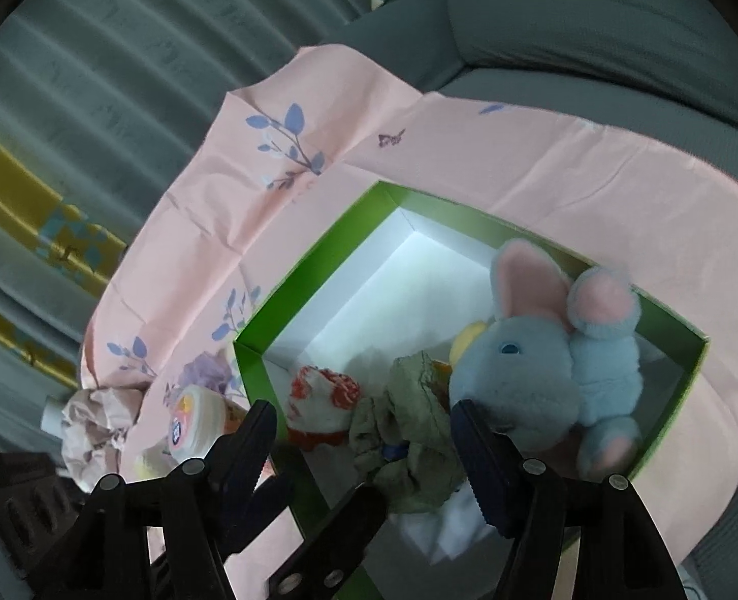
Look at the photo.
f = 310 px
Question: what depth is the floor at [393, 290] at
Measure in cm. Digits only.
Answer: 28.4

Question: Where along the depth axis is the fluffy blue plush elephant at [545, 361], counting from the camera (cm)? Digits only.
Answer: 11.1

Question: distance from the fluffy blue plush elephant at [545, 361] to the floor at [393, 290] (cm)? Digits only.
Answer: 18.2

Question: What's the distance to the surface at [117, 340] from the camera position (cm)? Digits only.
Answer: 54.1

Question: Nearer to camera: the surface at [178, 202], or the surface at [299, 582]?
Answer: surface at [299, 582]

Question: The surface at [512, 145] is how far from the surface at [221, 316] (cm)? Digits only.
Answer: 49.5

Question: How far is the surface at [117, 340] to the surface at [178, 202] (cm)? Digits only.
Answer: 34.3

